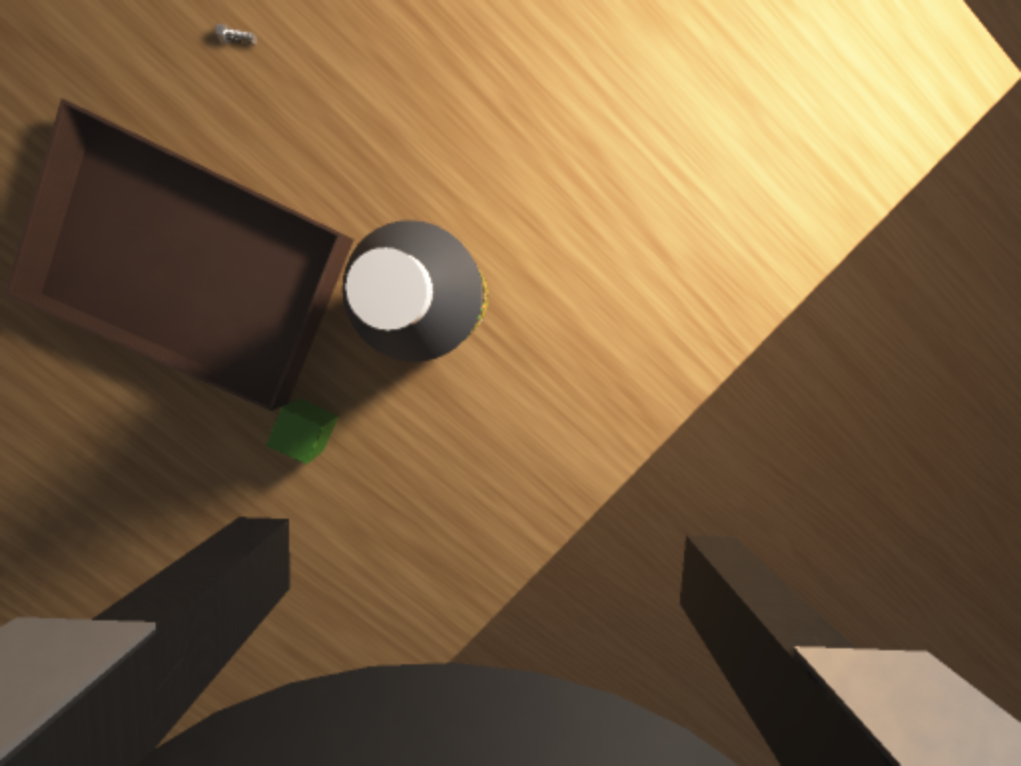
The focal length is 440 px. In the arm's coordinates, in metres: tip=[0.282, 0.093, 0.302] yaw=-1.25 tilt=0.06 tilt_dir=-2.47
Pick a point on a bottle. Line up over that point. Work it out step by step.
Bottle: pixel (405, 292)
Where the gripper would land: (495, 399)
Error right in the picture ≈ -0.035 m
Error up in the picture ≈ 0.075 m
Picture right, in the arm's axes = (cos(yaw), sin(yaw)) = (cos(-1.25), sin(-1.25)) = (0.315, -0.949)
Picture up, in the arm's axes = (-sin(yaw), cos(yaw)) = (0.949, 0.315)
Move = error right × picture right + error up × picture up = -0.035 × (0.315, -0.949) + 0.075 × (0.949, 0.315) = (0.060, 0.057) m
New position = tip + move = (0.282, 0.093) + (0.060, 0.057) = (0.342, 0.150) m
Length of the move = √(0.060² + 0.057²) = 0.083 m
Already lined up (within 0.02 m)? 0.083 ≥ 0.02, so no
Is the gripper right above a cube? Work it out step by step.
Cube: pixel (302, 429)
Where the gripper would land: (495, 399)
Error right in the picture ≈ -0.133 m
Error up in the picture ≈ -0.020 m
Picture right, in the arm's axes = (cos(yaw), sin(yaw)) = (cos(-1.25), sin(-1.25)) = (0.315, -0.949)
Picture up, in the arm's axes = (-sin(yaw), cos(yaw)) = (0.949, 0.315)
Move = error right × picture right + error up × picture up = -0.133 × (0.315, -0.949) + (-0.020) × (0.949, 0.315) = (-0.061, 0.120) m
New position = tip + move = (0.282, 0.093) + (-0.061, 0.120) = (0.221, 0.213) m
Length of the move = √((-0.061)² + 0.120²) = 0.135 m
Lined up (within 0.02 m)? 0.135 ≥ 0.02, so no
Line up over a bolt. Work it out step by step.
Bolt: pixel (234, 34)
Where the gripper would land: (495, 399)
Error right in the picture ≈ -0.178 m
Error up in the picture ≈ 0.235 m
Picture right, in the arm's axes = (cos(yaw), sin(yaw)) = (cos(-1.25), sin(-1.25)) = (0.315, -0.949)
Picture up, in the arm's axes = (-sin(yaw), cos(yaw)) = (0.949, 0.315)
Move = error right × picture right + error up × picture up = -0.178 × (0.315, -0.949) + 0.235 × (0.949, 0.315) = (0.167, 0.243) m
New position = tip + move = (0.282, 0.093) + (0.167, 0.243) = (0.449, 0.336) m
Length of the move = √(0.167² + 0.243²) = 0.295 m
Already lined up (within 0.02 m)? 0.295 ≥ 0.02, so no
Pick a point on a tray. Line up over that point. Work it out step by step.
Tray: pixel (174, 260)
Where the gripper would land: (495, 399)
Error right in the picture ≈ -0.231 m
Error up in the picture ≈ 0.092 m
Picture right, in the arm's axes = (cos(yaw), sin(yaw)) = (cos(-1.25), sin(-1.25)) = (0.315, -0.949)
Picture up, in the arm's axes = (-sin(yaw), cos(yaw)) = (0.949, 0.315)
Move = error right × picture right + error up × picture up = -0.231 × (0.315, -0.949) + 0.092 × (0.949, 0.315) = (0.015, 0.248) m
New position = tip + move = (0.282, 0.093) + (0.015, 0.248) = (0.297, 0.341) m
Length of the move = √(0.015² + 0.248²) = 0.248 m
Already lined up (within 0.02 m)? 0.248 ≥ 0.02, so no
